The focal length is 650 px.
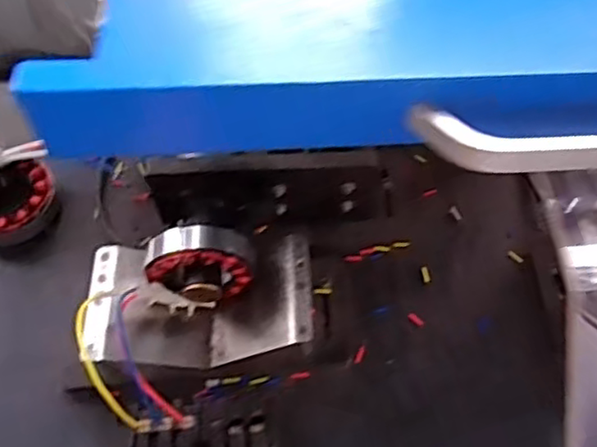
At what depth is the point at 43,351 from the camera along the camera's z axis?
24.20 inches

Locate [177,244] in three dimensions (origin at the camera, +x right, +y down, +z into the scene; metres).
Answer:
(-0.094, 0.015, 0.539)

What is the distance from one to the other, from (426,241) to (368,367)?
0.472 ft

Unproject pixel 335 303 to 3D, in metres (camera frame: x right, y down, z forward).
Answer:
(0.037, 0.073, 0.607)

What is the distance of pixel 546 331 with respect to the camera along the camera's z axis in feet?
1.960

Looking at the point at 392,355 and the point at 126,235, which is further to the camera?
the point at 126,235

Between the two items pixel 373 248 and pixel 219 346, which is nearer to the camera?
pixel 219 346

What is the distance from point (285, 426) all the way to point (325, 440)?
3.5 centimetres

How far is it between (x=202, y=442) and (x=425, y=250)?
0.878 feet

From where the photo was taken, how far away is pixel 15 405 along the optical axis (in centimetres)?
59.2

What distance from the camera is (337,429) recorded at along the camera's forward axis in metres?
0.562

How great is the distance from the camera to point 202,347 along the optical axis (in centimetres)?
57.8

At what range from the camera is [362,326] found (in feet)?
1.976

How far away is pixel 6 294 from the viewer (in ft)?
2.073

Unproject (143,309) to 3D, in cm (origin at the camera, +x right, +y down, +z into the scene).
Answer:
(-12.4, 6.9, 56.5)

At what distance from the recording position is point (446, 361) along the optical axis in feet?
1.931

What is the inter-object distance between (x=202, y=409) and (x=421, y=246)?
255 millimetres

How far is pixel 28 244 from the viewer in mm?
668

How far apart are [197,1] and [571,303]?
0.760ft

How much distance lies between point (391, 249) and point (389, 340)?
0.095 metres
